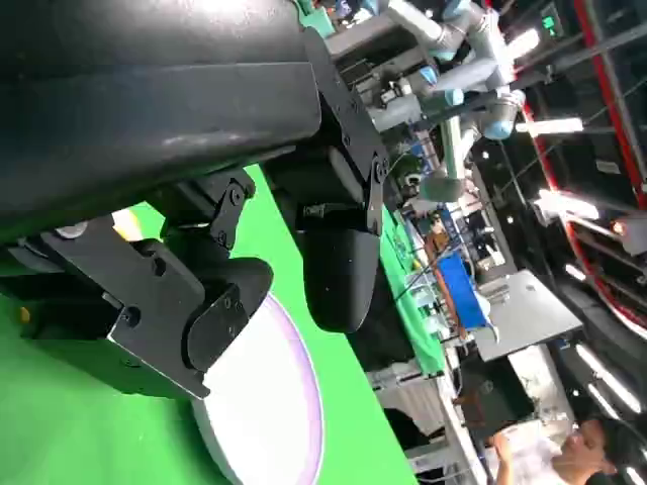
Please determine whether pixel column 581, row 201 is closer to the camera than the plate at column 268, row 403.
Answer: No.
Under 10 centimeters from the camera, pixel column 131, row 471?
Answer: No.
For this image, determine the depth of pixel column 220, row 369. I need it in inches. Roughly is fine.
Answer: Roughly 13 inches.
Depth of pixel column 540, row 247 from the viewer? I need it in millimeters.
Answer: Roughly 5532 millimeters.
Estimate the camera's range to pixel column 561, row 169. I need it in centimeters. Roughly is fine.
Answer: Roughly 536 centimeters.
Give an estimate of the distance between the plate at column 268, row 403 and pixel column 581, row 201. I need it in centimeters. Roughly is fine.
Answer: Roughly 551 centimeters.
